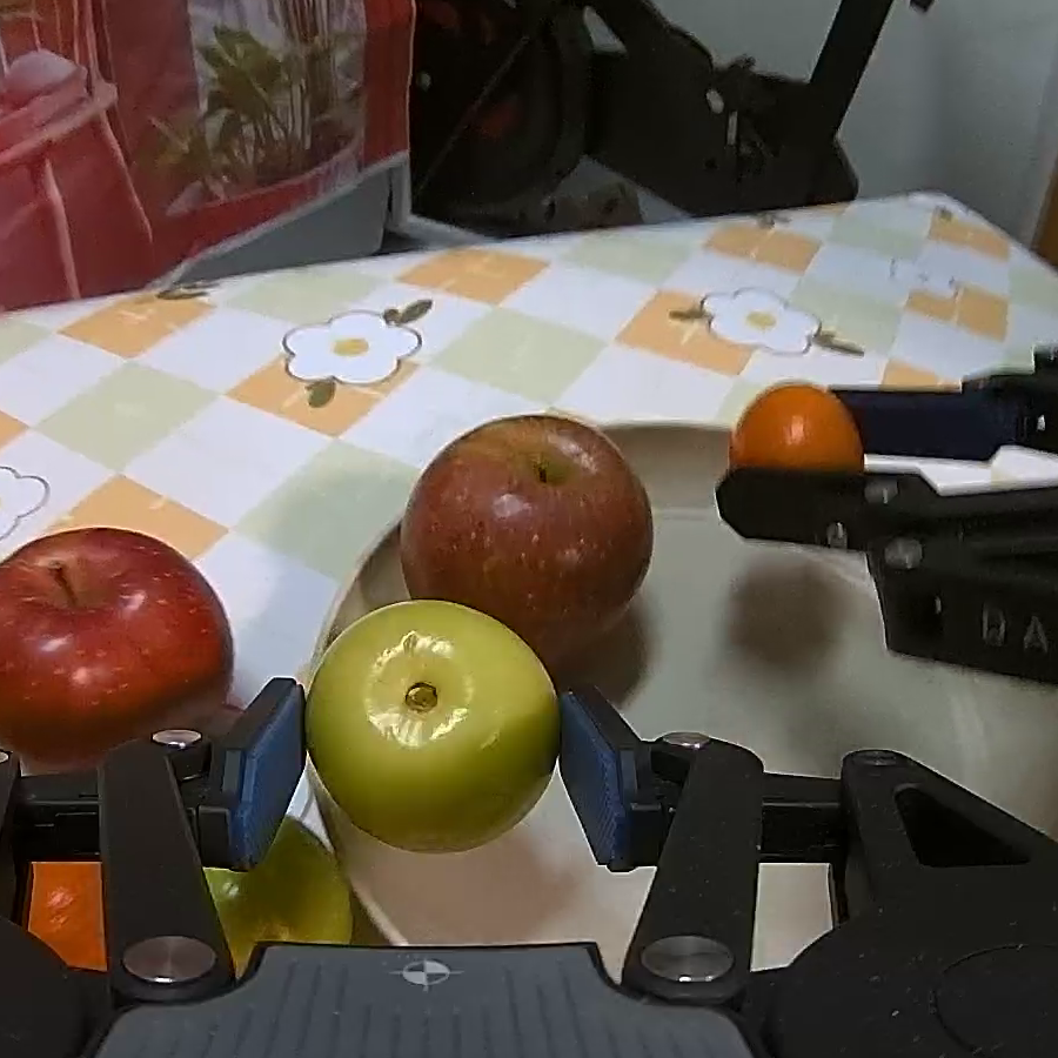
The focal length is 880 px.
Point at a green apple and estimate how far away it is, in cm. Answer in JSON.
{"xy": [430, 724], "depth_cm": 13.8}
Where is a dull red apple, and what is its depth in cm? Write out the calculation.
Location: (527, 529)
Opposite edges: (426, 468), (638, 590)
Apparent span = sqrt((638 - 426)^2 + (590 - 468)^2) = 245 px
True span: about 6.0 cm
Distance from the camera = focal length * true span / apparent span = 880 * 6.0 / 245 = 21.6 cm
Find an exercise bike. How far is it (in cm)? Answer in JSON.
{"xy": [681, 51], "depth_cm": 90.2}
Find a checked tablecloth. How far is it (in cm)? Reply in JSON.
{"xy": [211, 403], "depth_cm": 33.2}
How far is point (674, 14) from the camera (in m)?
1.241
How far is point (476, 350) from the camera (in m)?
0.353
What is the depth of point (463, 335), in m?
0.362
